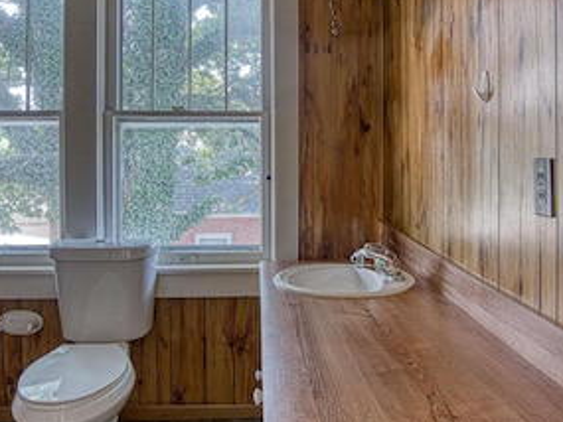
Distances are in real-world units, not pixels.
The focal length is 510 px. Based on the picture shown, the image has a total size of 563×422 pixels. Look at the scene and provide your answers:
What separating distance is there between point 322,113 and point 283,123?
0.20 m

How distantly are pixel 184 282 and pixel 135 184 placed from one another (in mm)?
549

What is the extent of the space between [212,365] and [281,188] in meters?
0.92

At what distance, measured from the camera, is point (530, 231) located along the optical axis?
1167 mm

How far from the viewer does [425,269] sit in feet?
5.92

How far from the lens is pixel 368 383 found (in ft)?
3.44

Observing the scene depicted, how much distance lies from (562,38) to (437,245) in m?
0.89

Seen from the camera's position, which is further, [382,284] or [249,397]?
[249,397]

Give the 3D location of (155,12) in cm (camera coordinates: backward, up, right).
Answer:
(-248, 100, -62)

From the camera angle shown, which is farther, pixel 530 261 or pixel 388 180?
pixel 388 180

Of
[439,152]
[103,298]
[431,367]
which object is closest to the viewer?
[431,367]

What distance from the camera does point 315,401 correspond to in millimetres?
977

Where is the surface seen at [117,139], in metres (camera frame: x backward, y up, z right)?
(-2.55, 0.37, -0.81)

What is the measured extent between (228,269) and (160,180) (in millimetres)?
557

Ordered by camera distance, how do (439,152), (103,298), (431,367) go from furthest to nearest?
(103,298), (439,152), (431,367)

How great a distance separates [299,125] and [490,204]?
1282 millimetres

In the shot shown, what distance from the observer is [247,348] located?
2.59 meters

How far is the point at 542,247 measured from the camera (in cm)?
112

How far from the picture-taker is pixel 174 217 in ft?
8.45

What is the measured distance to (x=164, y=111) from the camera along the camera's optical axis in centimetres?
252

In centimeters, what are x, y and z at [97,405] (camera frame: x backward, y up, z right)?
(-190, -67, -64)

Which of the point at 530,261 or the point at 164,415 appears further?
the point at 164,415

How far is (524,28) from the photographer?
3.69 ft
